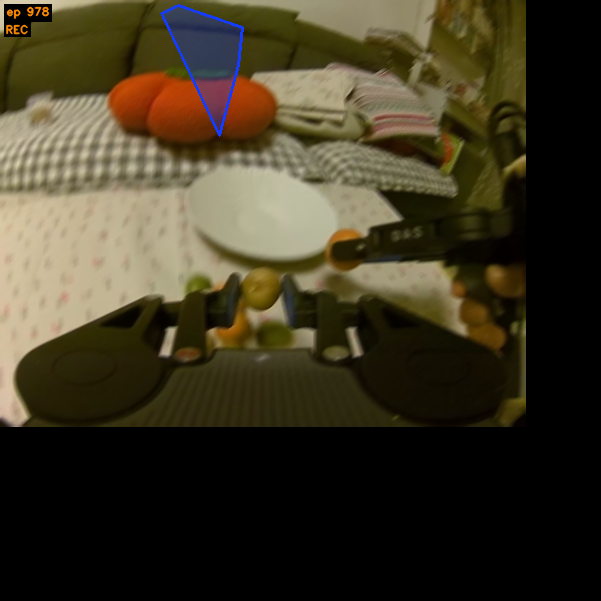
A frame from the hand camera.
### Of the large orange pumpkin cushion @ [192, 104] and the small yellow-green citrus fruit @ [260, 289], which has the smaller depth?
small yellow-green citrus fruit

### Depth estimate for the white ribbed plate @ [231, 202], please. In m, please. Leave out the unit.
0.382

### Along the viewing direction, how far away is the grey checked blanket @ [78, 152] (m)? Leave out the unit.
0.343

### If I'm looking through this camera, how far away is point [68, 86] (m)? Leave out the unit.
0.606

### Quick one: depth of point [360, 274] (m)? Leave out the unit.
0.325

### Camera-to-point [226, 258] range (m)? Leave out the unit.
0.305

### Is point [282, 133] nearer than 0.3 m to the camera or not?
Nope

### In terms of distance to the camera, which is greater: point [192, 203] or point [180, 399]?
point [192, 203]

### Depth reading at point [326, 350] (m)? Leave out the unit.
0.061

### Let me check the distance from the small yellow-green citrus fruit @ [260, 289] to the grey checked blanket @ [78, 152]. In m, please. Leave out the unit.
0.407

